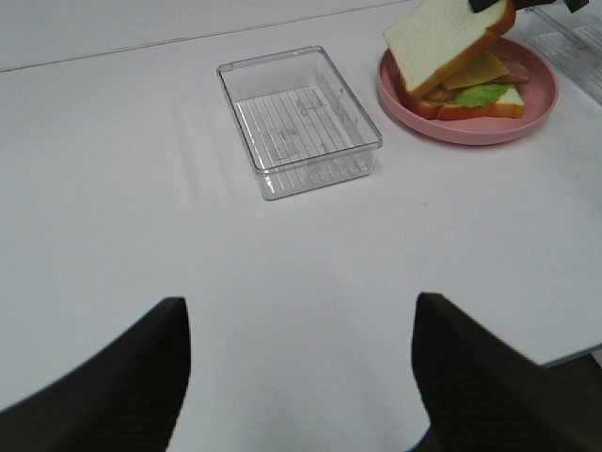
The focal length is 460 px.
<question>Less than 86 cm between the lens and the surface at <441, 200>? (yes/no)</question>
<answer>yes</answer>
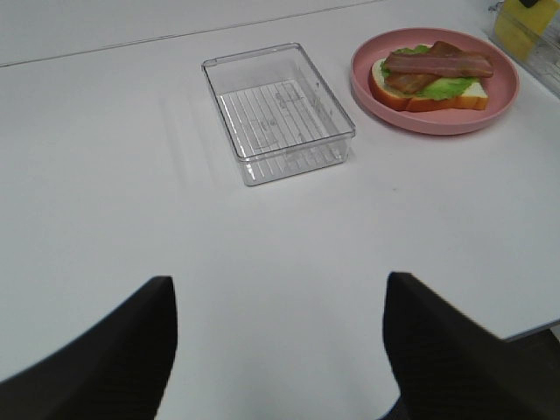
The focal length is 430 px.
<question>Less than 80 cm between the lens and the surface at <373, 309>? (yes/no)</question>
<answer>yes</answer>
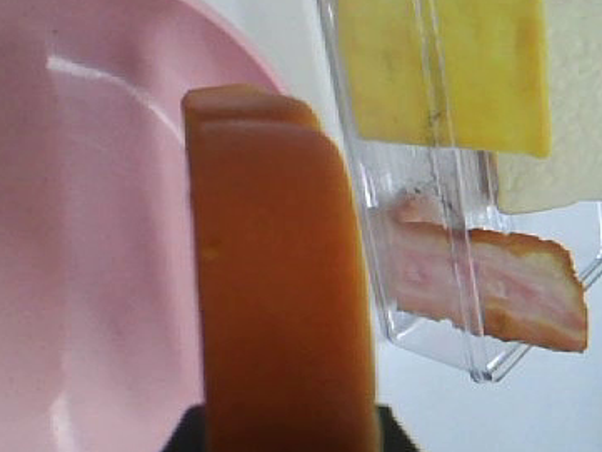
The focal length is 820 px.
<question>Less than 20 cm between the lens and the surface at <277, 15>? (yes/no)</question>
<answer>no</answer>
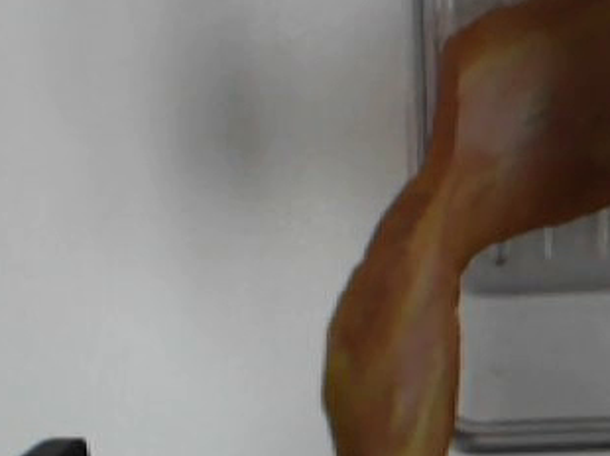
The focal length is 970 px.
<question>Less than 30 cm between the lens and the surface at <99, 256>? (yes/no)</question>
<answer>yes</answer>
